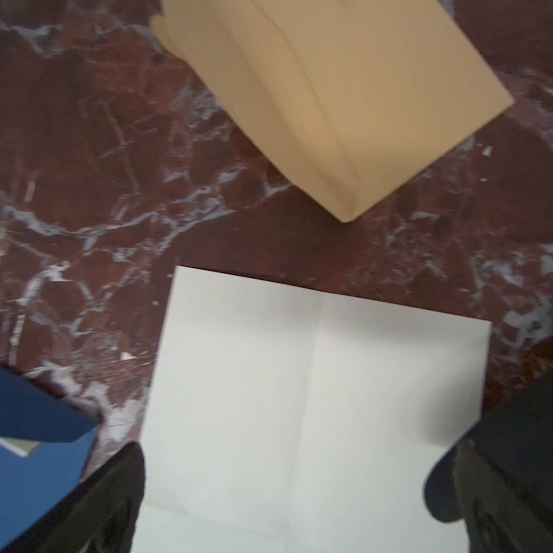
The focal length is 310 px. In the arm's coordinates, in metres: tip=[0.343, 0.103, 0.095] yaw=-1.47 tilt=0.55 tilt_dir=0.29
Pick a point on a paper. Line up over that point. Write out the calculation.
Paper: pixel (314, 394)
Where the gripper would land: (316, 385)
Offset right in the image ≈ -0.001 m
Offset up in the image ≈ -0.005 m
Image right, in the arm's axes = (cos(yaw), sin(yaw)) = (cos(-1.47), sin(-1.47)) = (0.101, -0.995)
Image up, in the arm's axes = (-sin(yaw), cos(yaw)) = (0.995, 0.101)
Move = offset right · image right + offset up · image up = -0.001 · (0.101, -0.995) + (-0.005) · (0.995, 0.101) = (-0.005, 0.000) m
Target = tip + move = (0.343, 0.103) + (-0.005, 0.000) = (0.338, 0.103) m
Length of the move = √((-0.005)² + 0.000²) = 0.005 m
Lined up before the move (within 0.02 m)? 0.005 < 0.02, so yes
